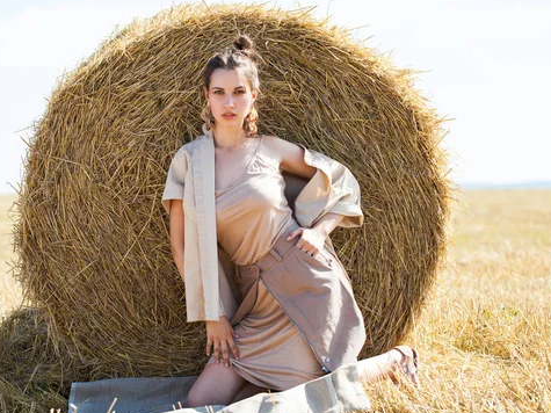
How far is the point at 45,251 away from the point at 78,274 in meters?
0.20

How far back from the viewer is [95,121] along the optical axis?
140 inches

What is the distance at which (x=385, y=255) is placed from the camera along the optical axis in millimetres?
3794

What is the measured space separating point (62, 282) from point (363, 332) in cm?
156

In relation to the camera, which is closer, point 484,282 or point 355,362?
point 355,362

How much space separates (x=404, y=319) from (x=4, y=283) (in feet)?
10.9

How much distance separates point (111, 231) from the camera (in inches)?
143

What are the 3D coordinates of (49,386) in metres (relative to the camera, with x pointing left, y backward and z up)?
(1.17, -3.65, -0.93)

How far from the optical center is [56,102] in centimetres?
357

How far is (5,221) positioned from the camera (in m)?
13.6

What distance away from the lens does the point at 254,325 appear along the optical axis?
3.37 metres

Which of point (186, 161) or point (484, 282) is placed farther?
point (484, 282)

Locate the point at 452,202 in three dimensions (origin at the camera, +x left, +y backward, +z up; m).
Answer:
(-0.95, -3.80, 0.02)

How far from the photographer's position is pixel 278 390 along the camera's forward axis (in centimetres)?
324

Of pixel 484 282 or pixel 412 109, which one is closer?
pixel 412 109

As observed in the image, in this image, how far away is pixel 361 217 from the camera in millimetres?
3524

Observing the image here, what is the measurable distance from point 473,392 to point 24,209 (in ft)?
7.62

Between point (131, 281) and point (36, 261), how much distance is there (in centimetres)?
50

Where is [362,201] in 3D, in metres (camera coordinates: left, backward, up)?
(-0.46, -3.76, 0.03)

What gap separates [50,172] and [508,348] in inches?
103

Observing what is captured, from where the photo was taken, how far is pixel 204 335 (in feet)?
12.4
